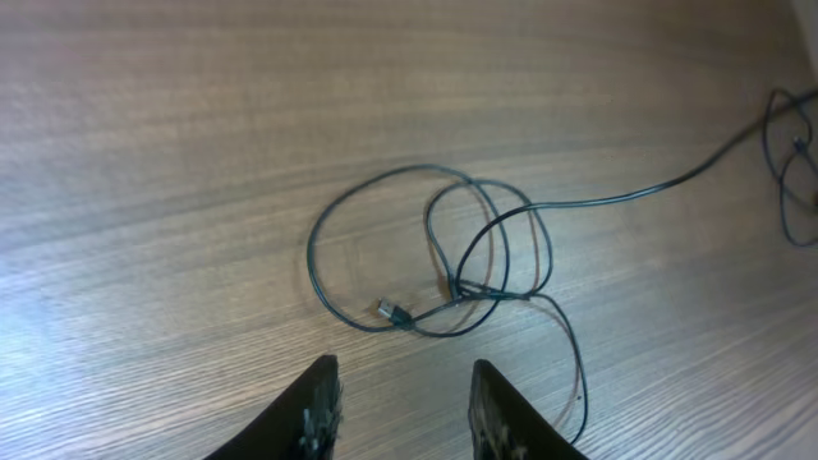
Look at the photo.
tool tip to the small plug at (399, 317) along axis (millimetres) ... 207
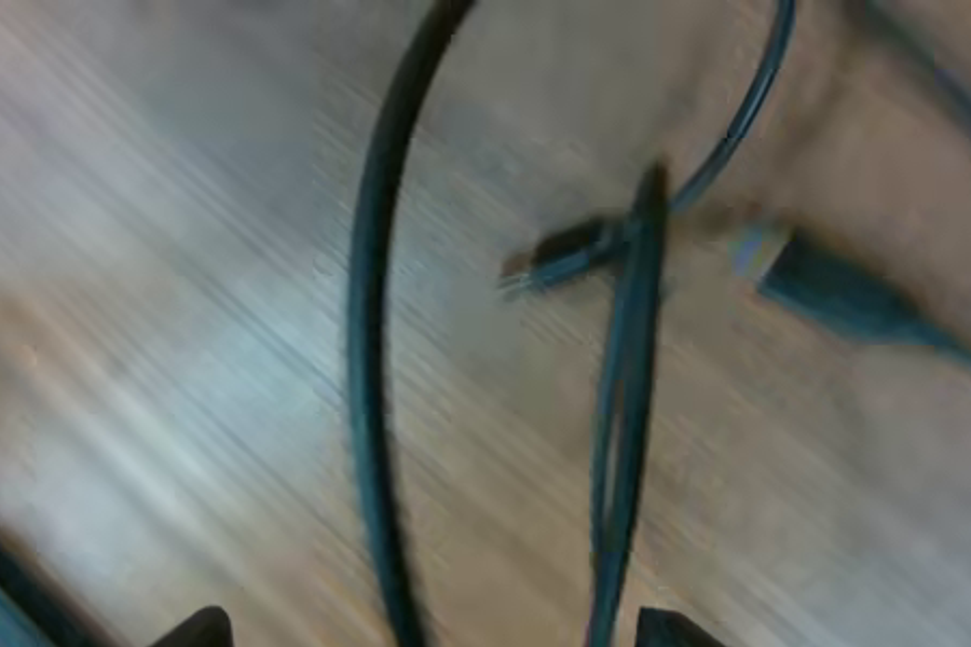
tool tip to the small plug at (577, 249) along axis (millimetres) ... 101
